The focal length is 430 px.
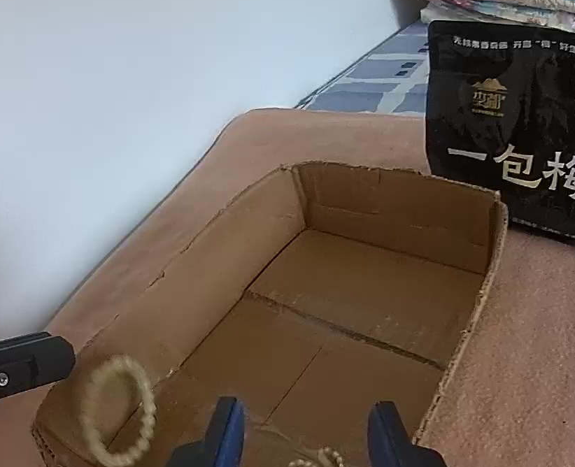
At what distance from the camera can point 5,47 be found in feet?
0.982

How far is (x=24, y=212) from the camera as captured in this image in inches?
13.56

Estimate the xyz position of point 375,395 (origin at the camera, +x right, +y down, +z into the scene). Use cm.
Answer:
(4.8, 8.6, 21.7)

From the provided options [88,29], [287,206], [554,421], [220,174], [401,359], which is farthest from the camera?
[220,174]

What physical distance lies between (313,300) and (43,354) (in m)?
0.178

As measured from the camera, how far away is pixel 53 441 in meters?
0.188

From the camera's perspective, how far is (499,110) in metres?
0.269

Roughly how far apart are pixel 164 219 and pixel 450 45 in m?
0.312

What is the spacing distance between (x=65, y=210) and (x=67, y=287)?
0.251 feet

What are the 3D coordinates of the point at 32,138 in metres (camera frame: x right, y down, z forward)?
(-0.233, -0.095, 0.341)

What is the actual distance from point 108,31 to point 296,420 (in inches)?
15.93

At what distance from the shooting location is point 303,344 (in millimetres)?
259

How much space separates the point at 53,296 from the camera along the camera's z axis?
0.377 meters

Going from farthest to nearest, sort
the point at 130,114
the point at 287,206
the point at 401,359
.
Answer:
the point at 130,114 → the point at 287,206 → the point at 401,359

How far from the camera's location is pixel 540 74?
24.1cm

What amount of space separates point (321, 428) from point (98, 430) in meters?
0.135

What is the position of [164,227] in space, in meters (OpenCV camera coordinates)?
(-0.124, -0.008, 0.422)

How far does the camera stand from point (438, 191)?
262 millimetres

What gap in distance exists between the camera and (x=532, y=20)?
0.786 m

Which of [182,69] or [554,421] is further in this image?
[182,69]

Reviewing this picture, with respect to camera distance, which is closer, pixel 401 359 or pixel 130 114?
pixel 401 359

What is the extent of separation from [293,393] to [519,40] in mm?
274

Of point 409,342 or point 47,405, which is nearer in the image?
point 47,405
